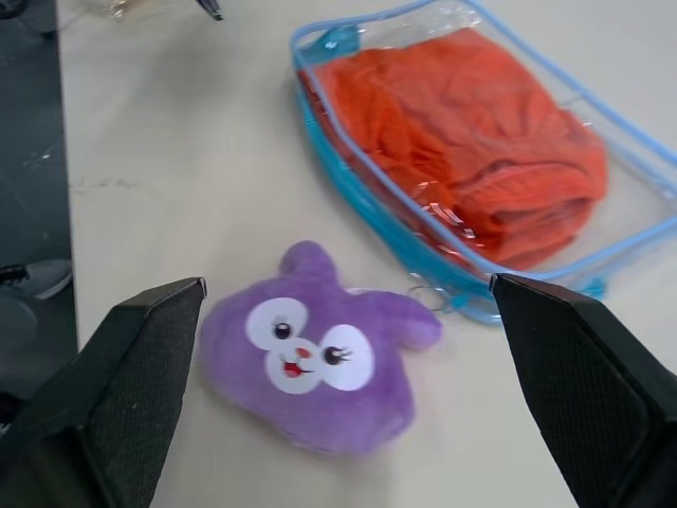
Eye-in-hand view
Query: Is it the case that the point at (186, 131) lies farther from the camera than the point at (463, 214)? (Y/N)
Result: Y
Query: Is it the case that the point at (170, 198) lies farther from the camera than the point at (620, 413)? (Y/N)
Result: Y
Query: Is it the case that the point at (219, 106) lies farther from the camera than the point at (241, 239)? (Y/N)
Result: Y
